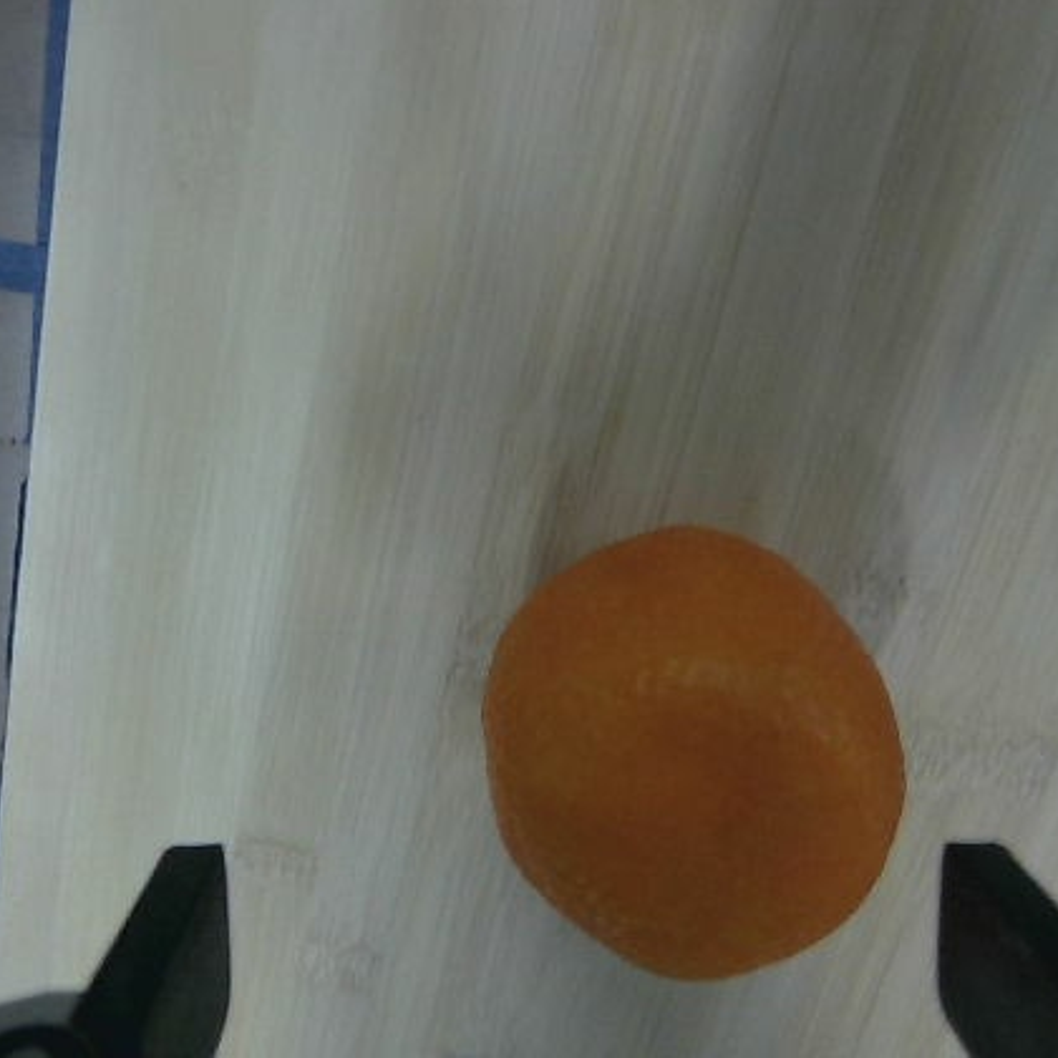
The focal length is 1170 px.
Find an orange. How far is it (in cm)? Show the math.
Pixel: (696, 779)
Endpoints: (579, 561), (800, 949)
Apparent size = sqrt((800 - 579)^2 + (949 - 561)^2) = 447 px
Physical size: about 7.3 cm
Depth = focal length * physical size / apparent size = 1170 * 7.3 / 447 = 19.1 cm
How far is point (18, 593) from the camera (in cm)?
24.7
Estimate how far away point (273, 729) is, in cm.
25.4
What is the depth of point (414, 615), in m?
0.245
